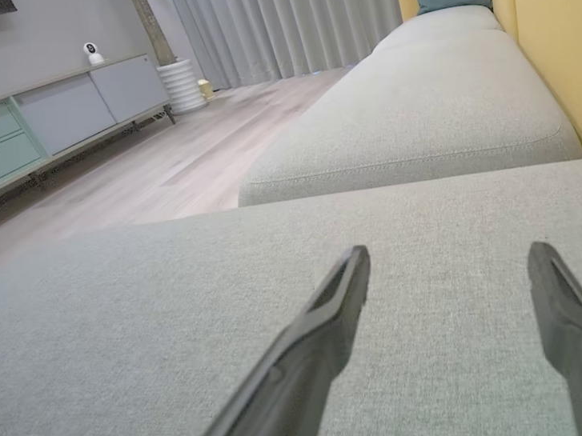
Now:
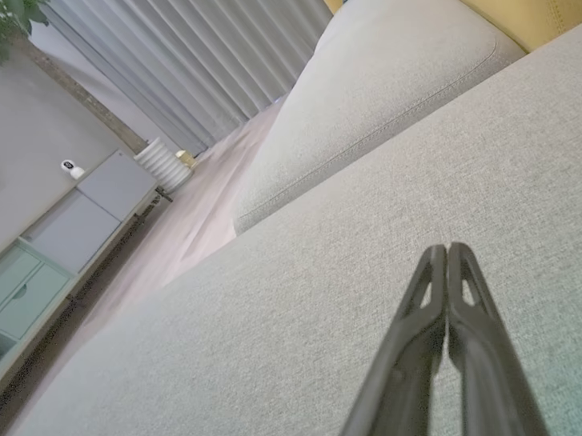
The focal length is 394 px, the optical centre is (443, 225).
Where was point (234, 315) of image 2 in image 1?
[229, 305]
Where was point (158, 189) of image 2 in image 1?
[166, 106]
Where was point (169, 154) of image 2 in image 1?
[192, 78]
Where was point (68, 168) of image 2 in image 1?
[89, 51]
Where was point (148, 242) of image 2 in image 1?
[134, 154]
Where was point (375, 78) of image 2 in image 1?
[434, 108]
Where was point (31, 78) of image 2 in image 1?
out of view
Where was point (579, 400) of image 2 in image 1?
out of view
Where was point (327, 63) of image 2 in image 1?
[388, 69]
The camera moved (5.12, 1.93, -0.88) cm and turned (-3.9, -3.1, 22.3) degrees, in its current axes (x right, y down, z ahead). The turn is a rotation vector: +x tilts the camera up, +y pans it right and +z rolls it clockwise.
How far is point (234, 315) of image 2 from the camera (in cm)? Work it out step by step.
Match in image 1: (229, 305)
Lens distortion: small
Without the rotation = (229, 305) rotated by (3.9, 3.1, -22.3) degrees = (298, 344)
Shift in x = 298 - 234 = 64 px
Pixels from centre = 298 - 443 = -145 px
Depth = (focal length × move right - pixels from centre × move ahead) / shift = (394 × 5.12 - (-145) × (-0.88)) / 64 = (2017.28 - 127.6) / 64 = 1889.68 / 64 = 29.5 cm
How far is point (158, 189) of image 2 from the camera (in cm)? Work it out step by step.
Match in image 1: (166, 106)
Lens distortion: small
Without the rotation = (166, 106) rotated by (3.9, 3.1, -22.3) degrees = (165, 190)
Shift in x = 165 - 158 = 7 px, too small to triangulate
Estimated depth ≈ 288.7 cm
